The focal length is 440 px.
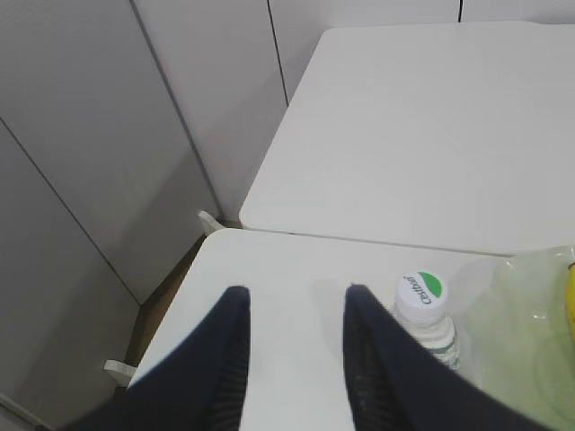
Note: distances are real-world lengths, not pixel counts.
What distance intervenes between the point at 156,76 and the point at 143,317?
0.694 metres

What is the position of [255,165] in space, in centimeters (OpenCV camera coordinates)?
(-10.2, -10.9, 137.1)

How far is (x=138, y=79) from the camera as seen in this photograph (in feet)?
3.710

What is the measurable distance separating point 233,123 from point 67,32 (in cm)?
47.1

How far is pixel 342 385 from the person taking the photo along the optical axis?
419 mm

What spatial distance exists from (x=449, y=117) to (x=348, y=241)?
291 mm

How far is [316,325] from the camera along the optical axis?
0.469 meters

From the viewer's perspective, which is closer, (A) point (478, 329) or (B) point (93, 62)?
(A) point (478, 329)

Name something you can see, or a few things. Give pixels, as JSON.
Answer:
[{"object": "small clear plastic water bottle", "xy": [427, 309]}]

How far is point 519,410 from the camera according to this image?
380mm

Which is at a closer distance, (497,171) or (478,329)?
(478,329)

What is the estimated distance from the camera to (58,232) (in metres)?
1.006

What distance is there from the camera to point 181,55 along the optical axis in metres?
1.148

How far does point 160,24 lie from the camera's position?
1.098 m

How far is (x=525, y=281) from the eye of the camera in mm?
431

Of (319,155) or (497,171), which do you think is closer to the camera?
(497,171)

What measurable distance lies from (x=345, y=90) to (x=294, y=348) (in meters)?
0.499

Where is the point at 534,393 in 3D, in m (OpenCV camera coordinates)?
(0.215, 0.169, 0.389)
